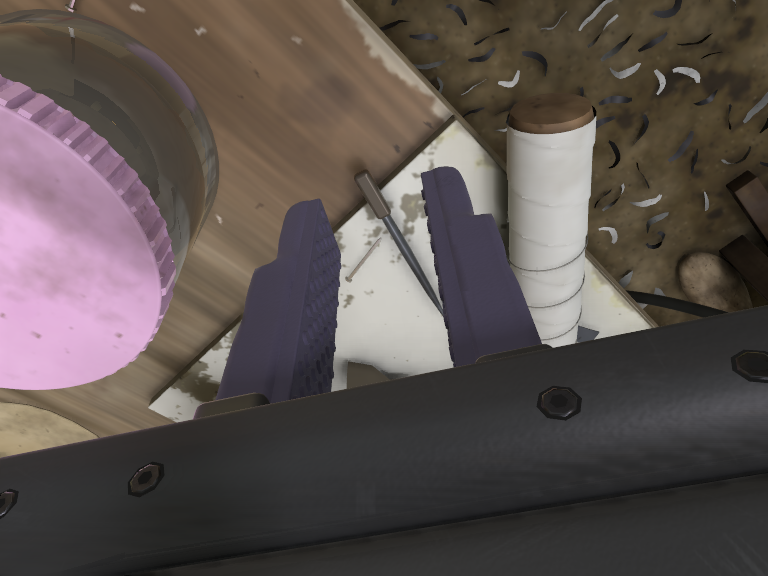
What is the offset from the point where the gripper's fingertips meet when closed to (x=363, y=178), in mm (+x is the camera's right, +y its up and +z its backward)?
(-8, 31, -102)

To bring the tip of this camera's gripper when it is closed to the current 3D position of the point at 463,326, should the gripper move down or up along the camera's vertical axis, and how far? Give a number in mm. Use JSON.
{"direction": "down", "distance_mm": 27}

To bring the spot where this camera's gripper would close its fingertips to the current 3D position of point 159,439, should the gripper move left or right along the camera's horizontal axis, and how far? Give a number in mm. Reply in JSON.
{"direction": "left", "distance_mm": 28}

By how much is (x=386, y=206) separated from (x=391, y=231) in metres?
0.015

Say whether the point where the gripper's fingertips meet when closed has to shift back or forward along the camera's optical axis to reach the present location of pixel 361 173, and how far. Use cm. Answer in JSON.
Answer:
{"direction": "forward", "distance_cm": 10.2}

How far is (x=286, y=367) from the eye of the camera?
9.5 cm

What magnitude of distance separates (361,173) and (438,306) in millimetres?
92

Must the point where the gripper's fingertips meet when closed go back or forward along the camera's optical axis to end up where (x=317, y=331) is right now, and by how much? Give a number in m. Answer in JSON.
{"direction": "back", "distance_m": 0.038}

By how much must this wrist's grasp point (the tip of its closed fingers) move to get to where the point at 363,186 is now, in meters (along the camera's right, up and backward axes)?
(-0.008, 0.028, -0.104)

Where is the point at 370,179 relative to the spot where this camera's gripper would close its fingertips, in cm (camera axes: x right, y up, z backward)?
(-0.5, 3.1, -10.3)

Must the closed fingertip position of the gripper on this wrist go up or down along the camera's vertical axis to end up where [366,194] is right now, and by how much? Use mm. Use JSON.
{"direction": "up", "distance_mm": 25}

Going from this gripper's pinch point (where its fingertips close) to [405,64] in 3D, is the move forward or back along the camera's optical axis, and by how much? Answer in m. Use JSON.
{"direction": "forward", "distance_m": 0.086}

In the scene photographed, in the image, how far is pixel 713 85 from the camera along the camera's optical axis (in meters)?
0.681

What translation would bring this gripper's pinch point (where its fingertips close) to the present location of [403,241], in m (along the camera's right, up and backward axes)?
(0.012, 0.003, -0.124)

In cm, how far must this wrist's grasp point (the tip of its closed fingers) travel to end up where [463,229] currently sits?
4.3

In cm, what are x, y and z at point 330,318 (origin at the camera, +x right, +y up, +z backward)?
(-1.3, -0.7, -12.8)

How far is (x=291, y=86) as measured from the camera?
0.241 metres

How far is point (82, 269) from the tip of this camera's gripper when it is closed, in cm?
10.3

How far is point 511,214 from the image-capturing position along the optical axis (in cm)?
24.7
